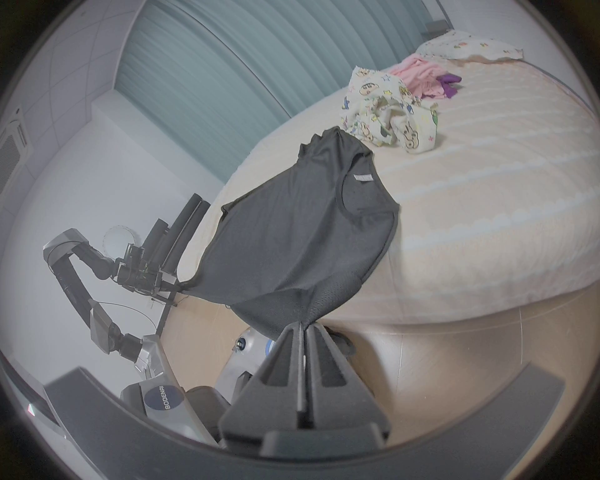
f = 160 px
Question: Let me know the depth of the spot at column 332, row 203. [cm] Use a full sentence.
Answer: The spot at column 332, row 203 sits 27.3 cm from the camera.

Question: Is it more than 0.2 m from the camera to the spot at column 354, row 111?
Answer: yes

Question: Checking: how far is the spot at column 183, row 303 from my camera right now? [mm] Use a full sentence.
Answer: In camera coordinates, the spot at column 183, row 303 has a depth of 1649 mm.

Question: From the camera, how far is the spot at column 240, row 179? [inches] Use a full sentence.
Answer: Looking through the camera, the spot at column 240, row 179 is about 35.4 in away.

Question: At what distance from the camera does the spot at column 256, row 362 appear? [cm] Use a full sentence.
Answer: Along the camera's viewing axis, the spot at column 256, row 362 is 38.6 cm out.

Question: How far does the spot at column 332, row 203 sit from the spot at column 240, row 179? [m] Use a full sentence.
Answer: The actual distance between the spot at column 240, row 179 and the spot at column 332, row 203 is close to 0.805 m.

